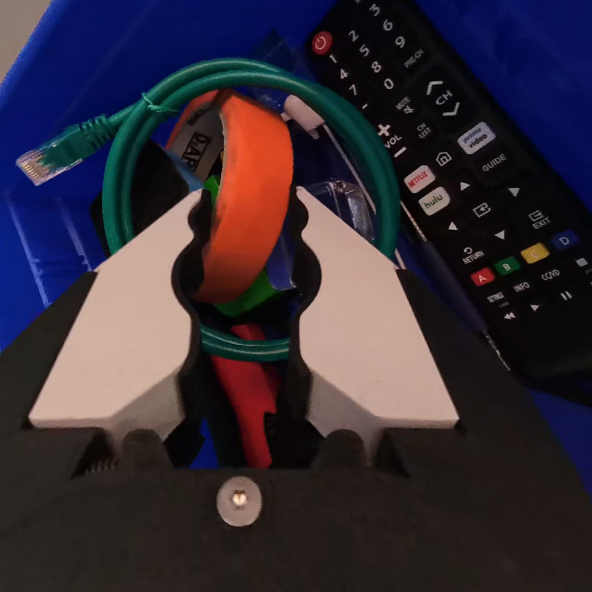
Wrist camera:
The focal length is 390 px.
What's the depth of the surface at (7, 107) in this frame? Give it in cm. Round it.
I'd estimate 13 cm.

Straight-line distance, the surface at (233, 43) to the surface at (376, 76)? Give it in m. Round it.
Approximately 0.06 m.

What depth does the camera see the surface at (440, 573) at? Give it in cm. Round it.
Close to 5 cm.

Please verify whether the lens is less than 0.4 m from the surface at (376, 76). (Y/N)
Y

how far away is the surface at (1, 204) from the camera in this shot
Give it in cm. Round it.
The camera is 17 cm from the surface at (1, 204).

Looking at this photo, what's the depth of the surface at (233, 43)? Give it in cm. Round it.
The camera is 15 cm from the surface at (233, 43).

